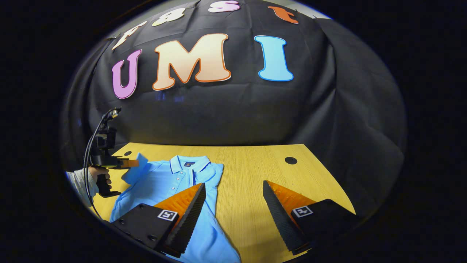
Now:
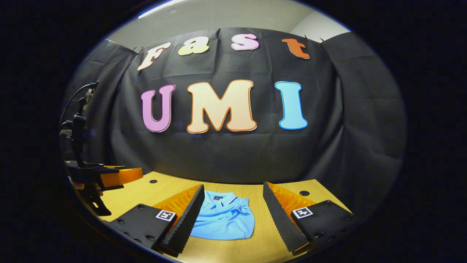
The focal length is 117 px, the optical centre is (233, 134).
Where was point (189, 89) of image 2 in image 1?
[156, 49]
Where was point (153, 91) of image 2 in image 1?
[122, 61]
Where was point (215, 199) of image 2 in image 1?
[186, 166]
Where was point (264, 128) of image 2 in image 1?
[240, 77]
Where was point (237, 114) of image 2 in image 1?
[208, 65]
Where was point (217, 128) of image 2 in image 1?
[185, 80]
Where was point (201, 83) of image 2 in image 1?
[169, 42]
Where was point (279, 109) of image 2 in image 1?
[259, 59]
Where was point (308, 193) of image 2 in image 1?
[295, 160]
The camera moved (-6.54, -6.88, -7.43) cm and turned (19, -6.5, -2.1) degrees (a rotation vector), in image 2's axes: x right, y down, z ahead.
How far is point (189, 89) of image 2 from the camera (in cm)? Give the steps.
Match in image 1: (156, 49)
Lens distortion: too large to triangulate
Depth by eye: about 55.9 cm
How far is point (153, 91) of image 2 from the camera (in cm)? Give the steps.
Match in image 1: (122, 61)
Lens distortion: too large to triangulate
Depth by eye: about 51.9 cm
